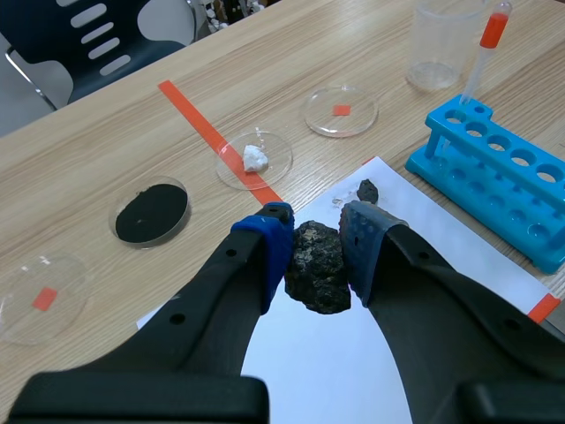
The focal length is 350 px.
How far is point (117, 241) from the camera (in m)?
0.368
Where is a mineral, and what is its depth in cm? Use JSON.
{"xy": [318, 277], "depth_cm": 13.4}
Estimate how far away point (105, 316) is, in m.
0.323
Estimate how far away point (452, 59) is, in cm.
40.7
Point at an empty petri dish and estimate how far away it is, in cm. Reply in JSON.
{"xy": [43, 295], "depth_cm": 34.3}
